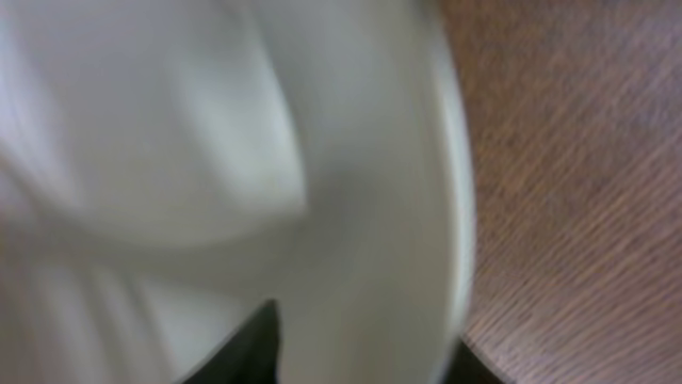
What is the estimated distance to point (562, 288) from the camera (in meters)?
0.10

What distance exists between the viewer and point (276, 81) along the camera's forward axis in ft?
0.34

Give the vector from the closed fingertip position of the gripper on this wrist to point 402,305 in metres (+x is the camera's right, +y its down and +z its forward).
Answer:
(0.023, 0.006, 0.028)

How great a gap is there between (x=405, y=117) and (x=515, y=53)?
0.100ft

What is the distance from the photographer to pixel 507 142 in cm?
8.8

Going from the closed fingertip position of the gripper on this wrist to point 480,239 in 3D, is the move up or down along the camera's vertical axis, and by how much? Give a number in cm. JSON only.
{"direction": "up", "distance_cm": 2.0}

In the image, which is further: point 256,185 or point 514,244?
point 256,185

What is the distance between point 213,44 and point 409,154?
66 millimetres

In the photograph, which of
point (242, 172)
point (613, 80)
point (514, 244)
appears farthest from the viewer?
point (242, 172)

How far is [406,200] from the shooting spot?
0.357ft

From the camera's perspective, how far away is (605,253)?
9.3 centimetres

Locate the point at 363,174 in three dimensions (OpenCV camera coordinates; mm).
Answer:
(8, -5, 110)

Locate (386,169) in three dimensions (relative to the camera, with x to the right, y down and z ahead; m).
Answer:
(0.015, -0.007, 0.107)

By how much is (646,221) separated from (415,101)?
0.216 feet

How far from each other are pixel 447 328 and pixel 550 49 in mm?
91

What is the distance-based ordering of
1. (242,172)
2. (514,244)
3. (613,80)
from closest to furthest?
1. (613,80)
2. (514,244)
3. (242,172)

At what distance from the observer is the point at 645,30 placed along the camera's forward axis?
7.0 cm

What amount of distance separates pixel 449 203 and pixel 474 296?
33mm

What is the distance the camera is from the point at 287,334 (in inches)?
5.77

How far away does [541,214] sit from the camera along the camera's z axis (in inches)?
3.68

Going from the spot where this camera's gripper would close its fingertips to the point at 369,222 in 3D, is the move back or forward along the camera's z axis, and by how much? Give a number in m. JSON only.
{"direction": "forward", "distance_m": 0.022}

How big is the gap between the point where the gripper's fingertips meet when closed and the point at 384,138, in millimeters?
53

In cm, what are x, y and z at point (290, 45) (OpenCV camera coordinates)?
(-1.3, -4.0, 9.6)

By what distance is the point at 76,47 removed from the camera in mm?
115

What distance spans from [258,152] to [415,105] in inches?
2.12

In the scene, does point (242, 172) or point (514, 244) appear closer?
point (514, 244)
